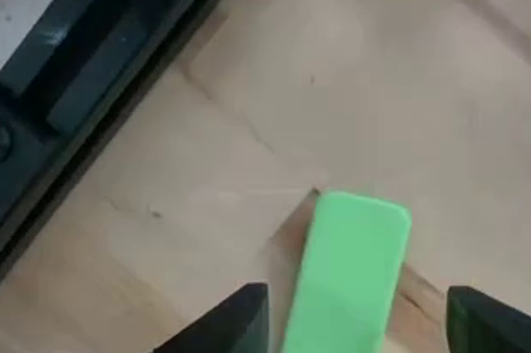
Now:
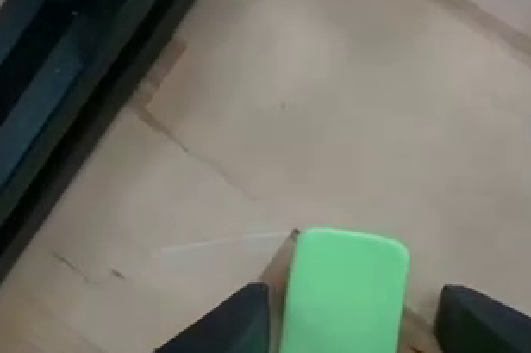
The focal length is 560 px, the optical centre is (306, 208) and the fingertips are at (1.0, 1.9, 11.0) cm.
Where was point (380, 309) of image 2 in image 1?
[383, 267]
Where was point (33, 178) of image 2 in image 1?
[93, 129]
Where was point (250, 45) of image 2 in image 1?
[286, 21]
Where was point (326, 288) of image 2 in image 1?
[338, 244]
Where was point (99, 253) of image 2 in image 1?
[138, 194]
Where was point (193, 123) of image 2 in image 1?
[230, 85]
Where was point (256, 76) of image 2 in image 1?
[289, 49]
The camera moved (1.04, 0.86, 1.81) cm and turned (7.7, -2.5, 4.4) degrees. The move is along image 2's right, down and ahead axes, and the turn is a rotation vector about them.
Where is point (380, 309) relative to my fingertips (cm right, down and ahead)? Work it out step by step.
Same point in image 1: (383, 267)
Lens distortion: small
With the camera's turn undone = (383, 267) rotated by (-7.7, 2.5, -4.4) degrees = (418, 338)
Parallax in x = 418 - 380 = 38 px
Pixels from centre = 418 - 306 = 112 px
Depth = (focal length × move right - pixels from centre × move ahead) / parallax = (560 × 1.04 - 112 × 1.81) / 38 = (582.4 - 202.72) / 38 = 379.68 / 38 = 10.0 cm
Right of the camera = (x - centre x) × depth / focal length = (380 - 306) × 10.0 / 560 = 1.3 cm
Down from the camera = (y - centre y) × depth / focal length = (309 - 208) × 10.0 / 560 = 1.8 cm
From the fingertips = (right, down, depth) - fingertips = (1.3, 1.8, 10.0) - (1.0, 1.9, 11.0) = (0.3, -0.1, -1.0) cm
Would the fingertips close on that exact spot? yes
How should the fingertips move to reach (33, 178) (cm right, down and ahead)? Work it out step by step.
Same point in image 1: (93, 129)
Lens distortion: small
With the camera's turn undone = (93, 129) rotated by (-7.7, 2.5, -4.4) degrees = (120, 221)
Parallax in x = 120 - 33 = 87 px
Pixels from centre = 120 - 306 = -186 px
Depth = (focal length × move right - pixels from centre × move ahead) / parallax = (560 × 1.04 - (-186) × 1.81) / 87 = (582.4 - (-336.66)) / 87 = 919.06 / 87 = 10.6 cm
Right of the camera = (x - centre x) × depth / focal length = (33 - 306) × 10.6 / 560 = -5.2 cm
Down from the camera = (y - centre y) × depth / focal length = (178 - 208) × 10.6 / 560 = -0.6 cm
From the fingertips = (right, down, depth) - fingertips = (-5.2, -0.6, 10.6) - (1.0, 1.9, 11.0) = (-6.2, -2.5, -0.4) cm
Would the fingertips close on that exact spot? no
